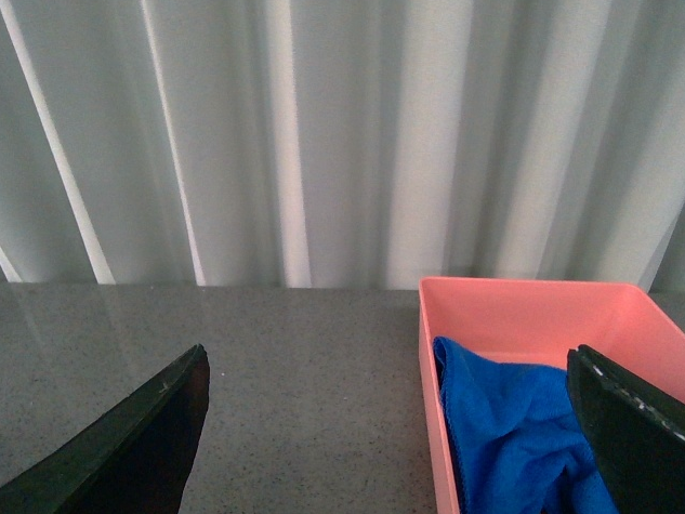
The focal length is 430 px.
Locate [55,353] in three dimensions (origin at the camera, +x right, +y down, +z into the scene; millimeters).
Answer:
(-366, 123, 546)

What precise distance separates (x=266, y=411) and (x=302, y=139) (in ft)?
1.09

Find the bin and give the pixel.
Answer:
(506,304)

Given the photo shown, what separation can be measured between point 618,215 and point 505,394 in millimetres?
401

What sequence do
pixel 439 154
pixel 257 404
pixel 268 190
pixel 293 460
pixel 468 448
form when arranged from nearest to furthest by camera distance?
1. pixel 468 448
2. pixel 293 460
3. pixel 257 404
4. pixel 439 154
5. pixel 268 190

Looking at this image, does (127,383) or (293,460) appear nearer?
(293,460)

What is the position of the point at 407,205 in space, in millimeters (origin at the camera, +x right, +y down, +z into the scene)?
(92, -73, 611)

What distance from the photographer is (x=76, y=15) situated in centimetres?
51.3

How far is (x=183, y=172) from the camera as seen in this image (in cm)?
57.8

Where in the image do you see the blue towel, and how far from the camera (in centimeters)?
(506, 429), 35.0 centimeters

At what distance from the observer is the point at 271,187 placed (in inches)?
24.87

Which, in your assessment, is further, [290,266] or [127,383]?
[290,266]

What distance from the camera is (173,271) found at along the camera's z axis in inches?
29.20

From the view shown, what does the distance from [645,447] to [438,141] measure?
1.703ft

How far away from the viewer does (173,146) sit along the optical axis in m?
0.56

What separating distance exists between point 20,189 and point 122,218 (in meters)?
0.15

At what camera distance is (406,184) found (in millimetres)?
598

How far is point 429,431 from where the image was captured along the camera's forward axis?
0.41 meters

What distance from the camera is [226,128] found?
23.05 inches
